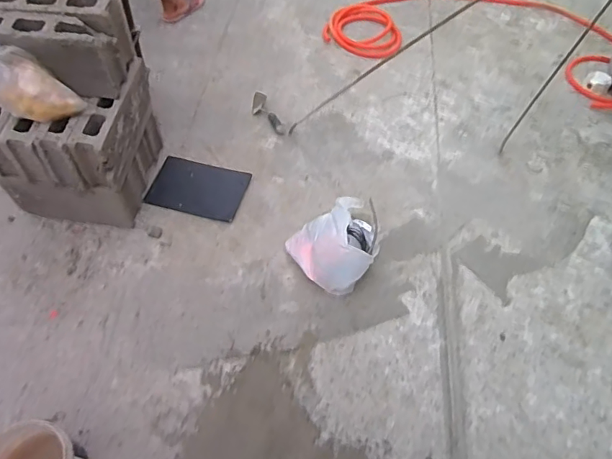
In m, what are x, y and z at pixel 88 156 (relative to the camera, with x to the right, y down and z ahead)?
(-0.635, -0.212, 1.395)

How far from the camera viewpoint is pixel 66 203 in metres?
1.645

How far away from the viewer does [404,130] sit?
2.040 metres

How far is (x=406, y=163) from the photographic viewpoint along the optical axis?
191.5 centimetres

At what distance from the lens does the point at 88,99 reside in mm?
1433

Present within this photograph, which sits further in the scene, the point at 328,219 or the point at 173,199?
the point at 173,199

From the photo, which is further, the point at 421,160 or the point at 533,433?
the point at 421,160

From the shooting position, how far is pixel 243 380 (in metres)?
1.410

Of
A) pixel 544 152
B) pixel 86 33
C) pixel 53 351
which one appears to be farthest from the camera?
pixel 544 152

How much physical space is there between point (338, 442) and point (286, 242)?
0.658 meters

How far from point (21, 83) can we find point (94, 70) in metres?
0.193

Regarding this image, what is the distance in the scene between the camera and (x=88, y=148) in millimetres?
1370

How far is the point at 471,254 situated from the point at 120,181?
121.5 centimetres

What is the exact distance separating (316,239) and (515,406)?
0.784 metres

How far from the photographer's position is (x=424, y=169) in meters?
1.902

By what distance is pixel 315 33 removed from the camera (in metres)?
2.392

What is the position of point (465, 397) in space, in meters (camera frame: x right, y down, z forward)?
(0.473, 0.500, 1.396)

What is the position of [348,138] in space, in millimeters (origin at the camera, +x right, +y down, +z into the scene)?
(178, -377, 1992)

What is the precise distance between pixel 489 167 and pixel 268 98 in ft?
3.154

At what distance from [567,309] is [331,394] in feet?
2.764

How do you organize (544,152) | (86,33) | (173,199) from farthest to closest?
(544,152) > (173,199) > (86,33)

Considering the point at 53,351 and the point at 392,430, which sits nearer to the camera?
the point at 392,430

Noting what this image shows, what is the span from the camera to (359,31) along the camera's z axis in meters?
2.384
